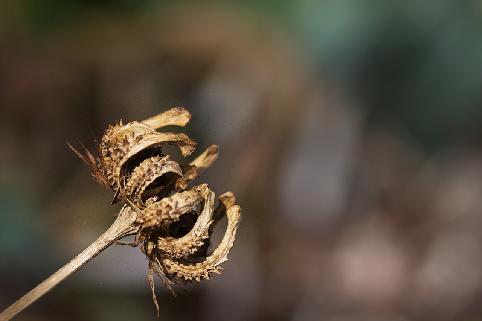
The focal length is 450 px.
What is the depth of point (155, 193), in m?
0.06
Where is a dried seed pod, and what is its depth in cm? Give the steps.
Location: (166, 197)
Opposite edges: (121, 122), (209, 277)
Size in the image = √((209 - 121)² + (277 - 122)²) = 178 px
Real size ≈ 2.3 cm
Depth = focal length × real size / size in the image = 450 × 2.3 / 178 = 5.8 cm
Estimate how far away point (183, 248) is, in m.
0.06
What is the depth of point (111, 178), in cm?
5.8
